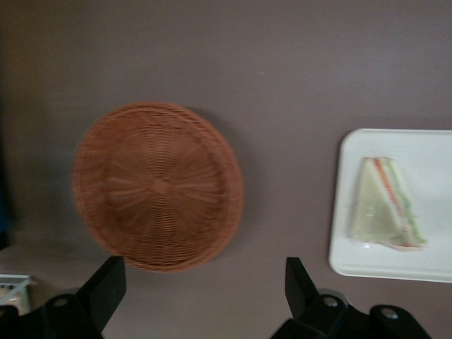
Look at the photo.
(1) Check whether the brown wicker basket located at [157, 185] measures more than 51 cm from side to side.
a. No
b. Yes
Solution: a
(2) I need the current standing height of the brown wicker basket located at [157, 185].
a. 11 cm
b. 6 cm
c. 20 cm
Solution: b
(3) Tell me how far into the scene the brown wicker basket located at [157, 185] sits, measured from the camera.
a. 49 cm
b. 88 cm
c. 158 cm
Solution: a
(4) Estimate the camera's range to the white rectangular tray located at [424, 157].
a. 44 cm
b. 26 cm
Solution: a
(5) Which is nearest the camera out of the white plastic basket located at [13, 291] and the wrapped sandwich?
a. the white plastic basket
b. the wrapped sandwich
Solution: b
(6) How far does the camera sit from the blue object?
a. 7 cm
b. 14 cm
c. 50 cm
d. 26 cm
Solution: c
